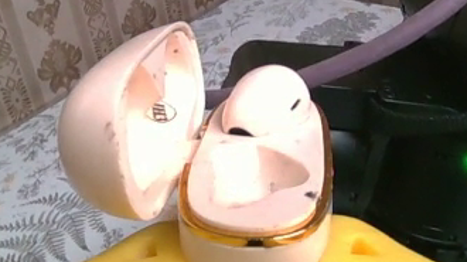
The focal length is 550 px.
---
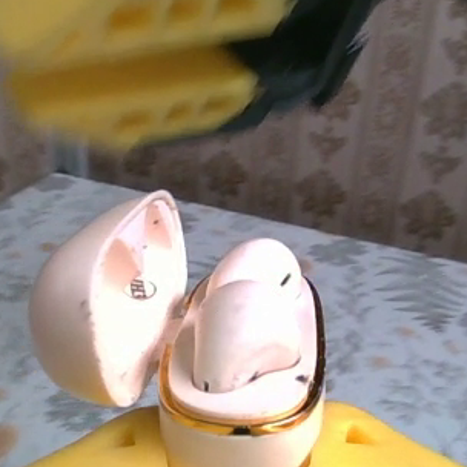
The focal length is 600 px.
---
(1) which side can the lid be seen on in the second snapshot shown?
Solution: Left.
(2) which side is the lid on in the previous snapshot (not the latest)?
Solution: Left.
